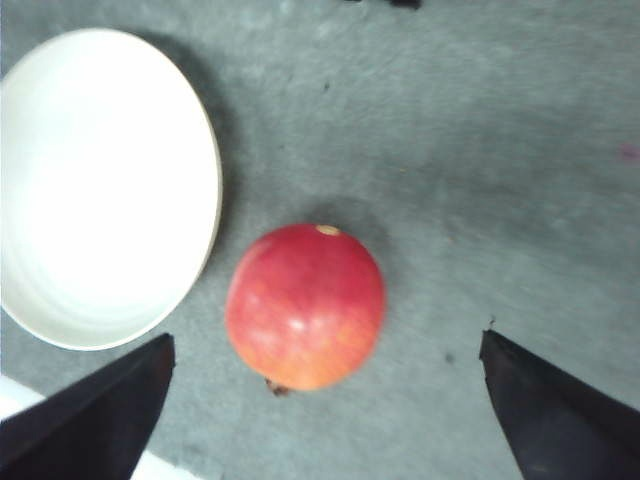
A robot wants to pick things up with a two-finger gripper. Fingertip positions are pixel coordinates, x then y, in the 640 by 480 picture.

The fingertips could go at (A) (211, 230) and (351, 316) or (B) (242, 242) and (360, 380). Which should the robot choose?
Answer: B

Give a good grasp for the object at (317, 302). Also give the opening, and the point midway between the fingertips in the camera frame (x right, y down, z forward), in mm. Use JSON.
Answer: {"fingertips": [[287, 394], [318, 215]], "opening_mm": 89, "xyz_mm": [-13, 32, 221]}

